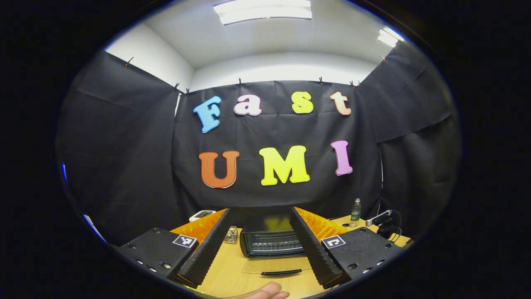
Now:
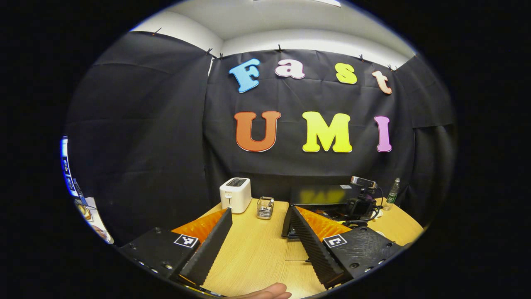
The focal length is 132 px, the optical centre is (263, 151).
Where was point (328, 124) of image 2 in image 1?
[284, 158]
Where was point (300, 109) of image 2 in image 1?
[257, 146]
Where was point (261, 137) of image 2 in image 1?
[223, 175]
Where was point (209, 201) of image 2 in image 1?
hidden
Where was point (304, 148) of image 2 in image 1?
[263, 183]
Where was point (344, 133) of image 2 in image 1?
[301, 164]
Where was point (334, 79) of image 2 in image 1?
[290, 111]
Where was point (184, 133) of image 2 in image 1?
[157, 171]
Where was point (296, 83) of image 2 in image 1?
[253, 120]
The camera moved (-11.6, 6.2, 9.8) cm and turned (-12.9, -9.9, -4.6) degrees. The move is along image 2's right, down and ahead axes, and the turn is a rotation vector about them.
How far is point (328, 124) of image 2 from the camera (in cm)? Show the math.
Match in image 1: (284, 158)
Lens distortion: too large to triangulate
Depth by eye ≈ 77.3 cm
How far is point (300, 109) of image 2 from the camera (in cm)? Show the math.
Match in image 1: (257, 146)
Lens distortion: too large to triangulate
Depth by eye ≈ 80.6 cm
